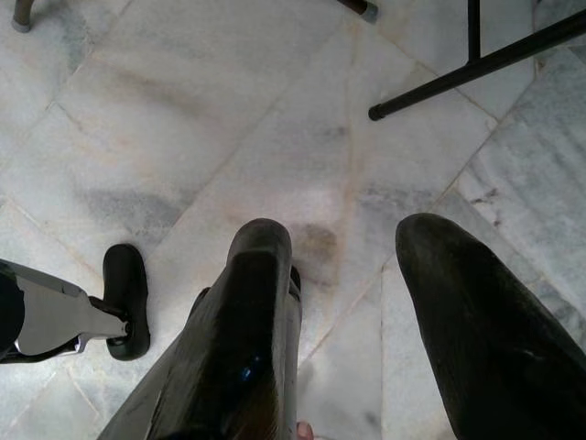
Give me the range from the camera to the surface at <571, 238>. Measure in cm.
Depth: 62.4 cm.

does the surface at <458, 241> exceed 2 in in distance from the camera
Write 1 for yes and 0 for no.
1

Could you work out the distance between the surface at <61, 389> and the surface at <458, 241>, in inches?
About 30.4 in, straight-line.

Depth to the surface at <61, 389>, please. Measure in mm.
The depth is 642 mm.

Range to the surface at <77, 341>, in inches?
Roughly 17.3 in.

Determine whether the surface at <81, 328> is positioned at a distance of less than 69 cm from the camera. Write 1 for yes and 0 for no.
1

